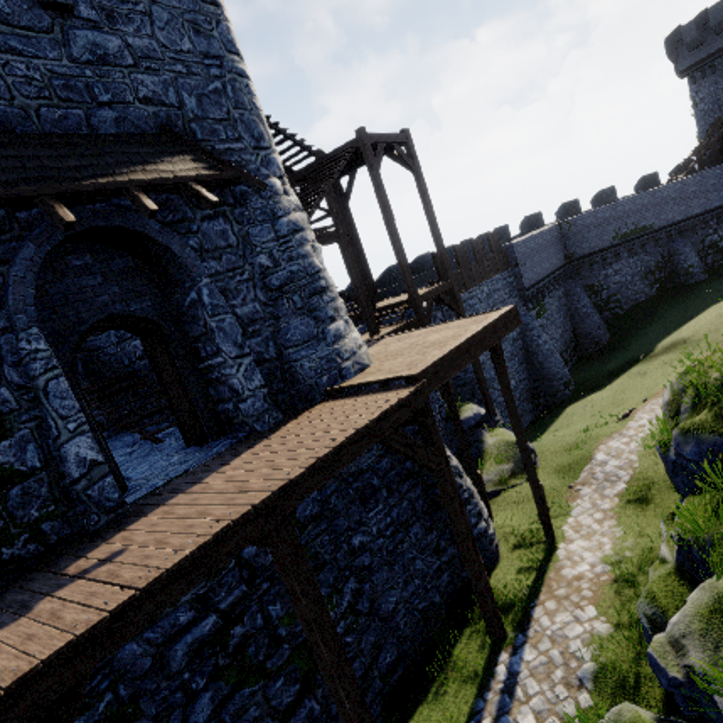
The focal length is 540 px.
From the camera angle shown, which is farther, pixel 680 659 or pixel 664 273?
pixel 664 273

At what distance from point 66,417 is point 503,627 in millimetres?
9003

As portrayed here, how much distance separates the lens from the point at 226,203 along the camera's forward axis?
10824 mm

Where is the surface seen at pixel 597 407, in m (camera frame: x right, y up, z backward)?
(11.15, -2.19, -24.95)

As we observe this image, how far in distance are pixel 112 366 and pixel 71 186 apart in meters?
9.09

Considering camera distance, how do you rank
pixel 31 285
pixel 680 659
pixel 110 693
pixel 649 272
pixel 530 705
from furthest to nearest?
pixel 649 272 > pixel 530 705 > pixel 31 285 > pixel 110 693 > pixel 680 659

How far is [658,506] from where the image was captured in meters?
13.0

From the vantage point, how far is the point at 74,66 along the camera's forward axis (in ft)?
29.5

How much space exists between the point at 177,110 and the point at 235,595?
8712 millimetres

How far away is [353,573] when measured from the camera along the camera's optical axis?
423 inches

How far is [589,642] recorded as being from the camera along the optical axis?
9592 mm

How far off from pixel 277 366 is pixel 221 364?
120cm

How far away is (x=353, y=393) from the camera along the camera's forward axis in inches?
427

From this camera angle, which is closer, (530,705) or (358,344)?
(530,705)

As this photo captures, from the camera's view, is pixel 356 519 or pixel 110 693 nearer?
pixel 110 693

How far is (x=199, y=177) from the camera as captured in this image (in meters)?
9.56

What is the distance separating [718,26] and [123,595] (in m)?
48.6

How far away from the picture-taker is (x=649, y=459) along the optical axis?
15.1 meters

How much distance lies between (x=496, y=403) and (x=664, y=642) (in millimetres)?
19580

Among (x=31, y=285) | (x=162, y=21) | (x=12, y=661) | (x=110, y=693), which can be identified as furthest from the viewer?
(x=162, y=21)

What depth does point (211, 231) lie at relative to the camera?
34.2 feet

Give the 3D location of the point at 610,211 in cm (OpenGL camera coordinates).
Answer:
(1651, 981, -3559)

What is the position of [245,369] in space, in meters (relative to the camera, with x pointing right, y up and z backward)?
(-2.16, -0.18, -10.19)
